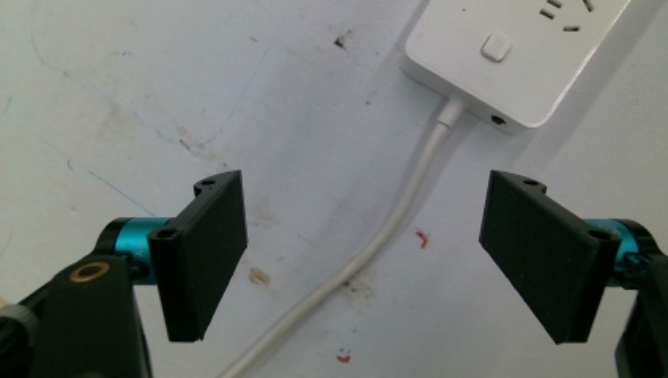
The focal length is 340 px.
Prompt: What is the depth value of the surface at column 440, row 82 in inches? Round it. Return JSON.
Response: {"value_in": 8}

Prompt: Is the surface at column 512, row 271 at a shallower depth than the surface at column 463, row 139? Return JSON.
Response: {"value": true}

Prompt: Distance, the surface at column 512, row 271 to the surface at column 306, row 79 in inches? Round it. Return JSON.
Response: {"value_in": 7}

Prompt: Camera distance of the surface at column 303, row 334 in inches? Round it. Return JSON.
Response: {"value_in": 9}

